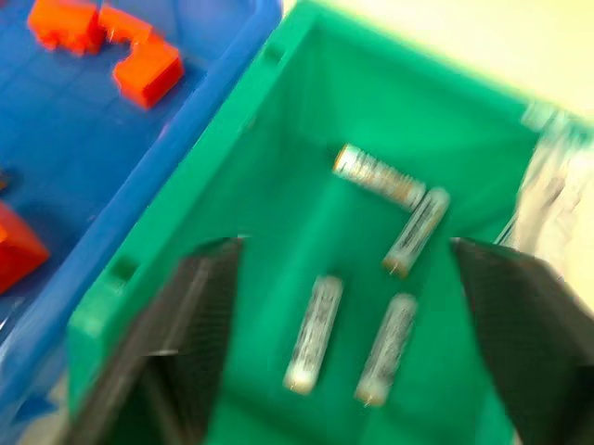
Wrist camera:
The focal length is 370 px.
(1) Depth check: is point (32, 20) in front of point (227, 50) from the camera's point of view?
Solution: Nope
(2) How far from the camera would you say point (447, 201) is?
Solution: 8.7 in from the camera.
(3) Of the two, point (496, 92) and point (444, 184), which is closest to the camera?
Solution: That would be point (496, 92).
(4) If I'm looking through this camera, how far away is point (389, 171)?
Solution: 8.7 in, roughly.
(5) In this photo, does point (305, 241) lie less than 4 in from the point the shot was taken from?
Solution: Nope
